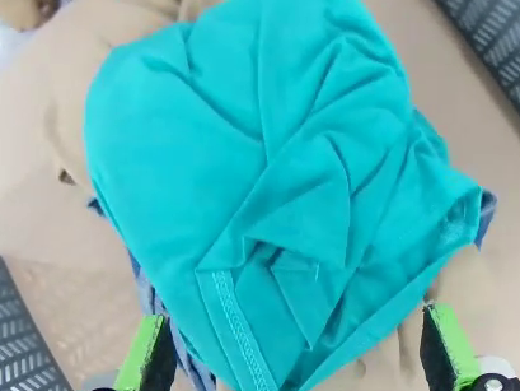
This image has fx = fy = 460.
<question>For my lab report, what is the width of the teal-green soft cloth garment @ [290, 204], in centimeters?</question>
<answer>~15.9 cm</answer>
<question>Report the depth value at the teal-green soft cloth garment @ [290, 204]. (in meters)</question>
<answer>~0.214 m</answer>
